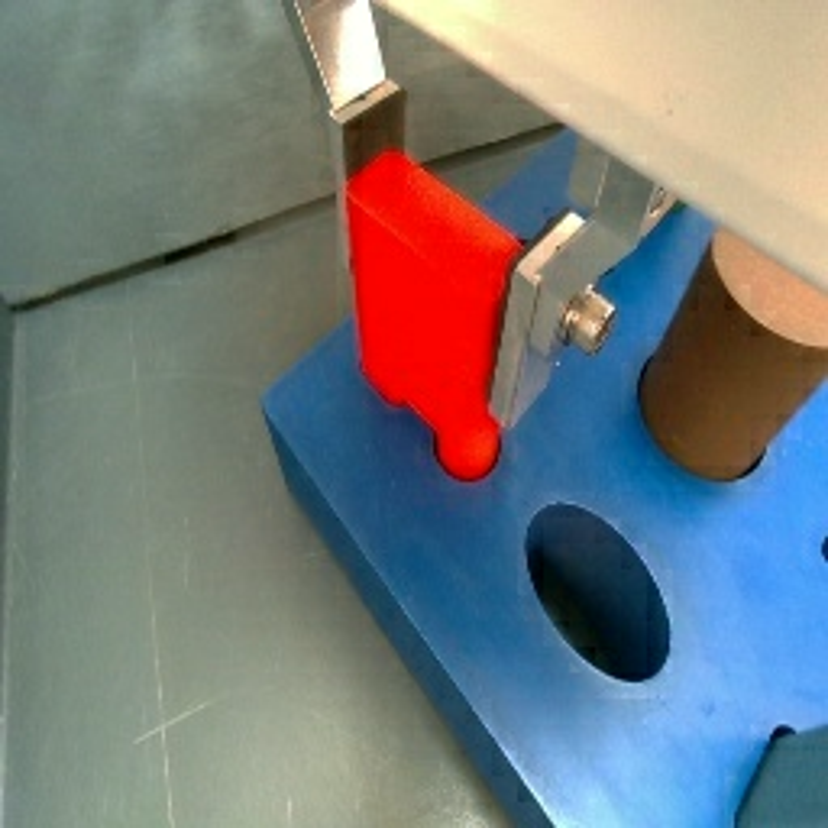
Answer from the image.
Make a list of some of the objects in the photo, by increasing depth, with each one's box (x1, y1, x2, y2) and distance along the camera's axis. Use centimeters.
brown cylinder: [640, 230, 828, 479], 12.4 cm
blue board with holes: [265, 136, 828, 828], 17.3 cm

